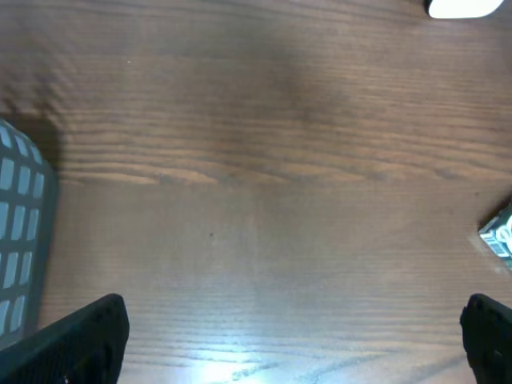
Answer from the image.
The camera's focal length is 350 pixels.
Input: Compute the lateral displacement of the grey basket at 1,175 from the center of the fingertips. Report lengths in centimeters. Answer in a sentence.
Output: Compared with the fingertips, the grey basket at 1,175 sits off to the side by 21.0 cm left.
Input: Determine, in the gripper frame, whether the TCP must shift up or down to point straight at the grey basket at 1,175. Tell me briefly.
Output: It's down.
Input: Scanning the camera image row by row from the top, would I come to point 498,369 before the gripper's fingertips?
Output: No.
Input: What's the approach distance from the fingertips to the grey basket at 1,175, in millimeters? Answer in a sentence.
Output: For the fingertips to be even with the grey basket at 1,175, the arm must advance 157 mm.
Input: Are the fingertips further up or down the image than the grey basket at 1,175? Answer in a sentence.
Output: In the image, the fingertips appear further down.
